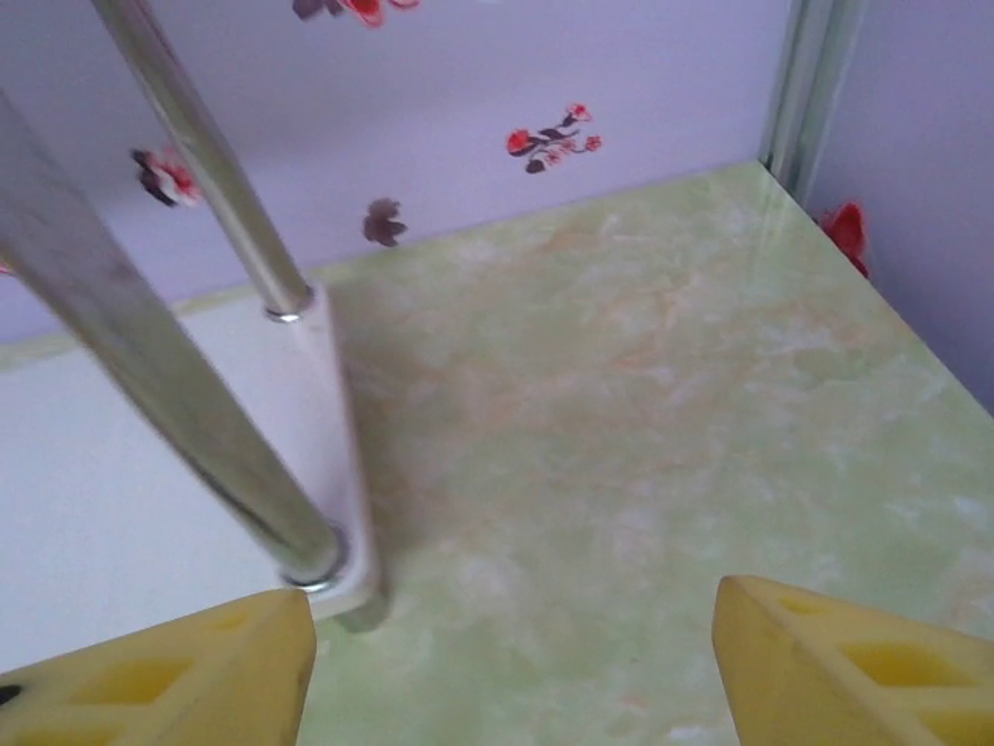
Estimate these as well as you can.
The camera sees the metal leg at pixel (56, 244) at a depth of 5 in.
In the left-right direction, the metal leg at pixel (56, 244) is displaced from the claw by 3 in left.
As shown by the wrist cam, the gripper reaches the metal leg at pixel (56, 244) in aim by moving up.
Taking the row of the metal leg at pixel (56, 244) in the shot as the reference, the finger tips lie below it.
